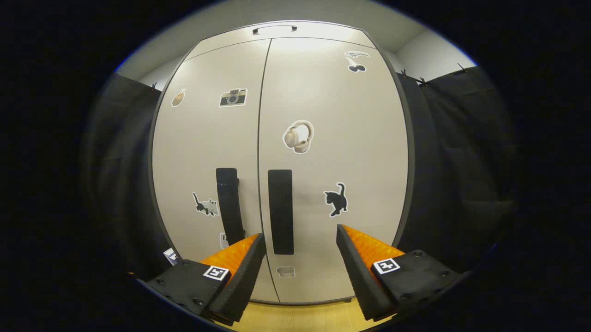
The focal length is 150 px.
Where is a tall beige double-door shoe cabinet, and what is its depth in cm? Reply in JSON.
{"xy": [286, 152], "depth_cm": 21.9}
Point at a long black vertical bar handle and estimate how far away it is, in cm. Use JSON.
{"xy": [281, 211], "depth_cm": 18.7}
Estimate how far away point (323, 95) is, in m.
0.212
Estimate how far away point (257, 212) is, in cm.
22.7
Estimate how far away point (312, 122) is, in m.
0.216
